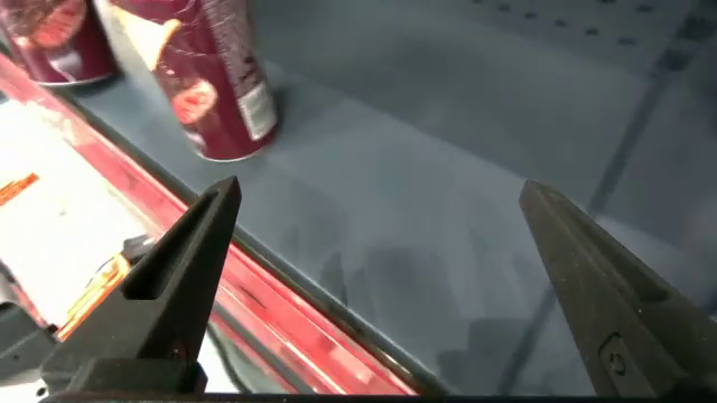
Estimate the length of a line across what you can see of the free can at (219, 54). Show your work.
Physical size ≈ 6.0 cm
Edge pixels: (161, 88), (252, 36)
Size in pixels = √((252 - 161)² + (88 - 36)²) = 105 px
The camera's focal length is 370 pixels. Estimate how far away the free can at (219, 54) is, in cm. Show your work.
Distance from the camera = focal length × physical size / size in pixels = 370 × 6.0 / 105 = 21.1 cm
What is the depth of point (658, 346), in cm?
6.6
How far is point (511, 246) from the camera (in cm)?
21.2
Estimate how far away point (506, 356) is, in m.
0.178
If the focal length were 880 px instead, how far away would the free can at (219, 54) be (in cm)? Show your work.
Distance from the camera = focal length × physical size / size in pixels = 880 × 6.0 / 105 = 50.3 cm
